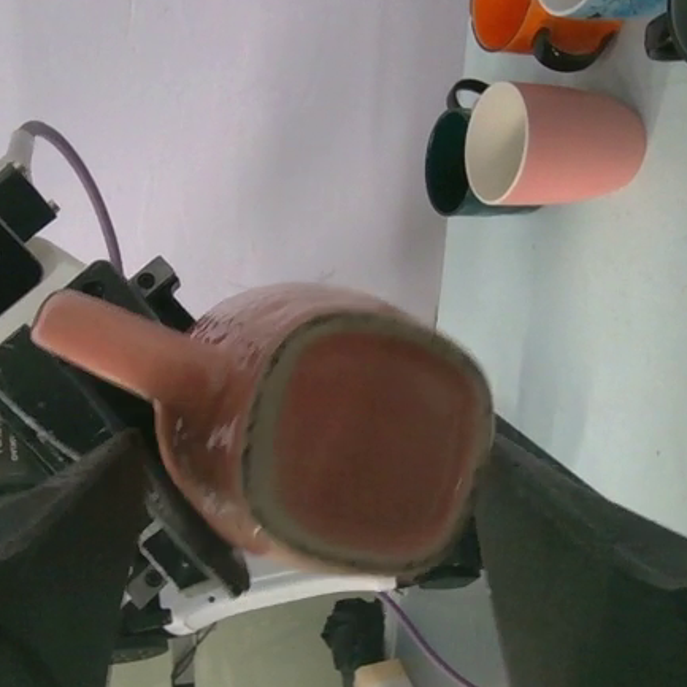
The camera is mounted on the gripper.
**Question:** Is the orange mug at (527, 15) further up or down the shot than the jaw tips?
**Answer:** Up.

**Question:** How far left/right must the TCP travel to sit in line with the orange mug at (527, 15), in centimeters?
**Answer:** Right by 14.5 centimeters.

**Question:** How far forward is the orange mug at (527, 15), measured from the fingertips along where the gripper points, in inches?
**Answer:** 15.4 inches.

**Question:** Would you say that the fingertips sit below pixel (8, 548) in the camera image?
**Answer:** No.

